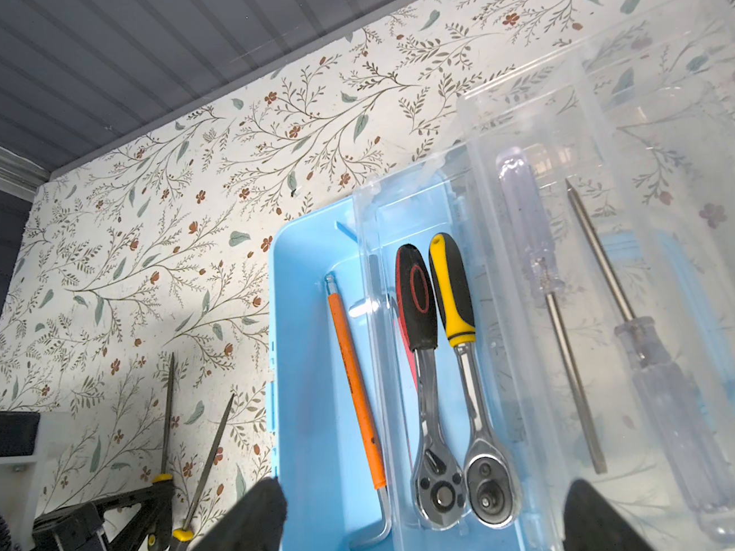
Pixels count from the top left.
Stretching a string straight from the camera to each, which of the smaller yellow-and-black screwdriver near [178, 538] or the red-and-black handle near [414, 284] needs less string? the red-and-black handle
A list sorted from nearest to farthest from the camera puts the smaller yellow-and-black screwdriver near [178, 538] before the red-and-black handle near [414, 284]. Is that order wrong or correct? wrong
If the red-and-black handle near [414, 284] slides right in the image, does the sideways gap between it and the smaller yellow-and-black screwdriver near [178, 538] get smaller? no
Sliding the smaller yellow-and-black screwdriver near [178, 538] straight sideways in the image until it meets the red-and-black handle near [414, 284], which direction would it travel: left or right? right
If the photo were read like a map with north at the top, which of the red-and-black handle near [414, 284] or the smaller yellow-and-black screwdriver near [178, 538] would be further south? the smaller yellow-and-black screwdriver
